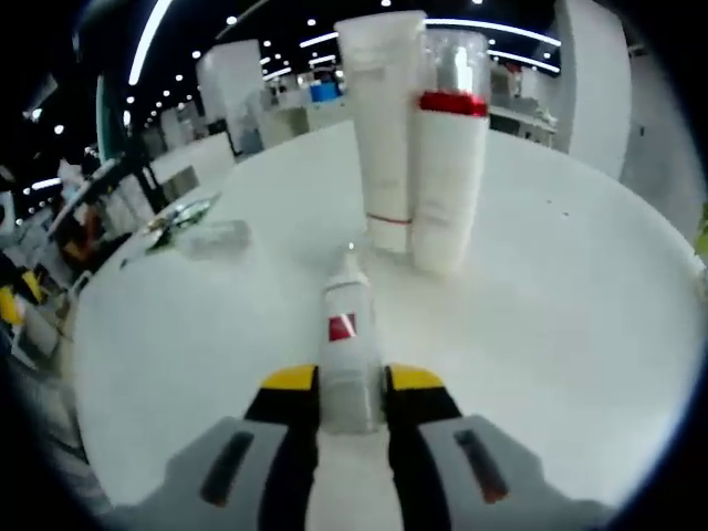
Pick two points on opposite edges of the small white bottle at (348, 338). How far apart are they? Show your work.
Real size: about 2.5 cm
Endpoints: (324, 338), (376, 338)
Size in the image = 376 - 324 = 52 px
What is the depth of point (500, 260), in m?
0.170
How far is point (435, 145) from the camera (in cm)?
10.5
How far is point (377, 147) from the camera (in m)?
0.130
